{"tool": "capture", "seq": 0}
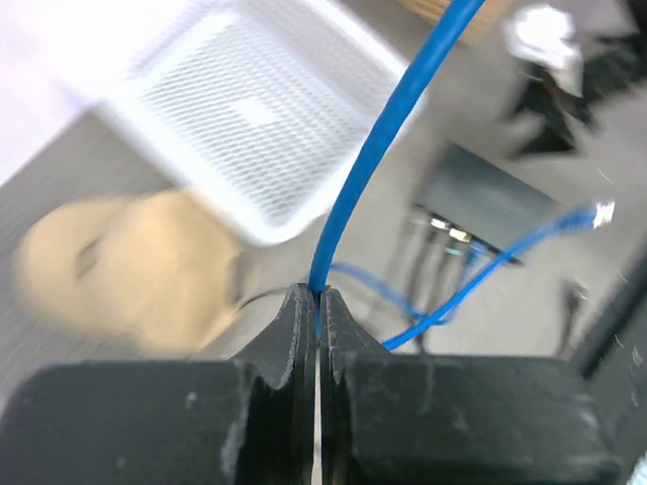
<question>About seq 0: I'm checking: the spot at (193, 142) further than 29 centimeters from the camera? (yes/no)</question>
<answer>Yes.</answer>
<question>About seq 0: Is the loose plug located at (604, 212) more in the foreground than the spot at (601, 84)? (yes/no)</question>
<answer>No.</answer>
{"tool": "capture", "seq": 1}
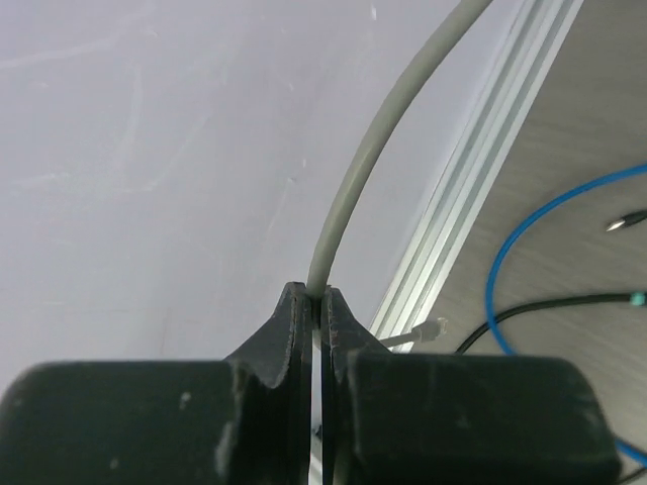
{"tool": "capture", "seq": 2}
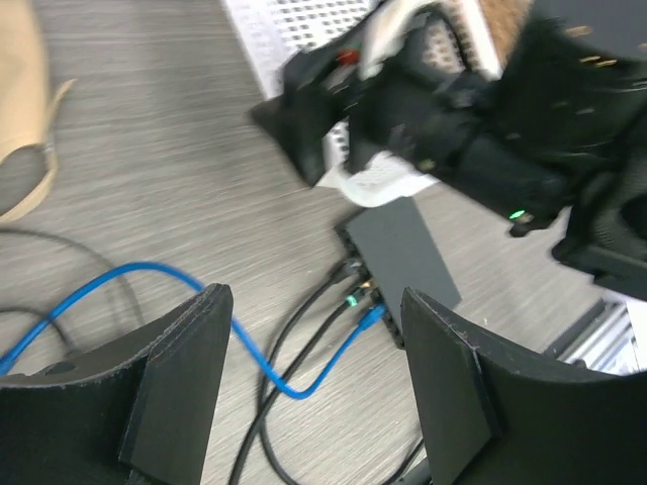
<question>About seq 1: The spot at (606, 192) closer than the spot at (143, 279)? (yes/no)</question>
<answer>No.</answer>
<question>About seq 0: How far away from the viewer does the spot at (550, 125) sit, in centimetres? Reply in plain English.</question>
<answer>I'd say 40.1 centimeters.</answer>
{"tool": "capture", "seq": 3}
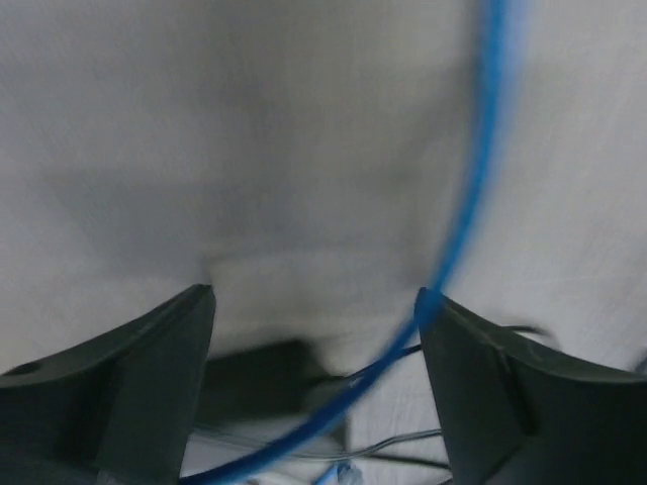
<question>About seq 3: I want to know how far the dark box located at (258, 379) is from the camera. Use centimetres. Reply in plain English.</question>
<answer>Roughly 17.8 centimeters from the viewpoint.</answer>
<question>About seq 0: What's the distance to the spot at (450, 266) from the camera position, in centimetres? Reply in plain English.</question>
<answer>About 52.6 centimeters.</answer>
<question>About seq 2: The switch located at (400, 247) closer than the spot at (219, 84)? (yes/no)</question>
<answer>No.</answer>
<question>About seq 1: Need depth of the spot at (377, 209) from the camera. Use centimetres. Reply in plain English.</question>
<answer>That's 37.9 centimeters.</answer>
